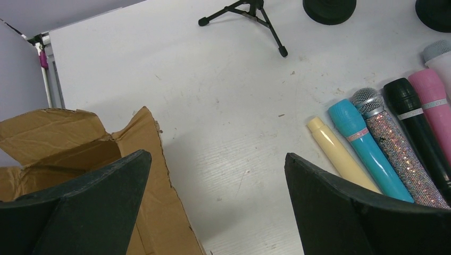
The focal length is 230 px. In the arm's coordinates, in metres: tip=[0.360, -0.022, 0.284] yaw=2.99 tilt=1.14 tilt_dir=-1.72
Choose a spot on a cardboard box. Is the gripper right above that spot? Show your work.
Cardboard box: pixel (57, 140)
Going straight down, the gripper lands at: (225, 178)
Offset right in the picture ≈ -0.207 m
Offset up in the picture ≈ 0.037 m
Picture right, in the arm's axes = (cos(yaw), sin(yaw)) = (cos(2.99), sin(2.99)) = (-0.989, 0.151)
Picture up, in the arm's axes = (-sin(yaw), cos(yaw)) = (-0.151, -0.989)
Move = offset right × picture right + offset up × picture up = -0.207 × (-0.989, 0.151) + 0.037 × (-0.151, -0.989) = (0.199, -0.068) m
Goal = tip + move = (0.360, -0.022) + (0.199, -0.068) = (0.559, -0.090) m
Length of the move = √(0.199² + (-0.068)²) = 0.210 m
Lined up (within 0.02 m)? 0.210 ≥ 0.02, so no
